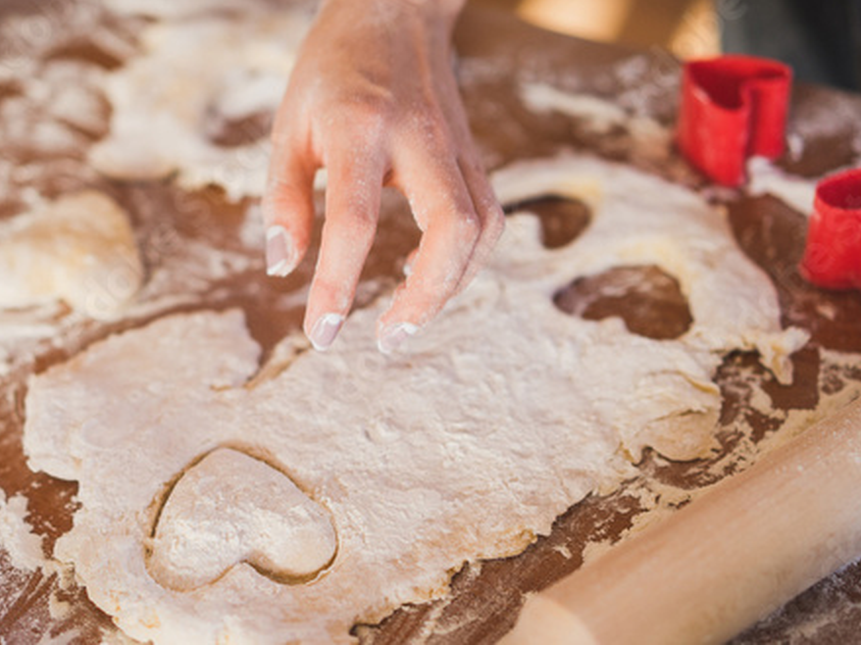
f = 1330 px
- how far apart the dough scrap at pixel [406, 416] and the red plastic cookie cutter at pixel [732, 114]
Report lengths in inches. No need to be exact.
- about 8 inches
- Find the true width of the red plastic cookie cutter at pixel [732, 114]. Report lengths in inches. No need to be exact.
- about 2 inches
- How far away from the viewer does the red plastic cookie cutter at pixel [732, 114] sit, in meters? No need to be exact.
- about 0.57 meters
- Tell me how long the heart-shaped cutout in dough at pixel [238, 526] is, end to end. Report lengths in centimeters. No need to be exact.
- about 6 centimeters
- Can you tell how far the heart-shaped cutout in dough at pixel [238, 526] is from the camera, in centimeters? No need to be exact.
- about 45 centimeters
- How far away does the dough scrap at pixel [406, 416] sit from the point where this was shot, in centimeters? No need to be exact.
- about 49 centimeters
